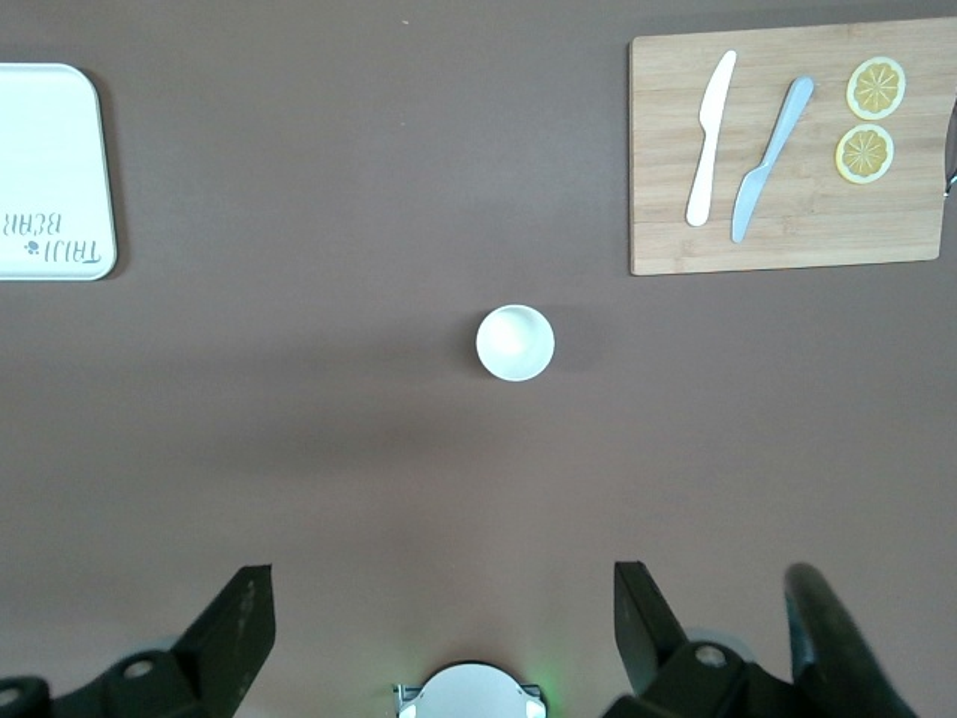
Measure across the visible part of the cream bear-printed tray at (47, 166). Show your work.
Actual span: about 22.4 cm
Edge pixels: (59, 65), (59, 280)
Span in pixels = 280 - 65 = 215 px
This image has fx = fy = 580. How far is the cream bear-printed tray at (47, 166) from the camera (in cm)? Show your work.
Depth = focal length * actual span / span in pixels = 580 * 22.4 / 215 = 60.4 cm
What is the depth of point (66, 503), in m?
0.70
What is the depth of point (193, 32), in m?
0.59
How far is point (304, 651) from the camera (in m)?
0.74
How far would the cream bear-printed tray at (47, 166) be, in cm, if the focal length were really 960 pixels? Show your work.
Depth = focal length * actual span / span in pixels = 960 * 22.4 / 215 = 100.0 cm
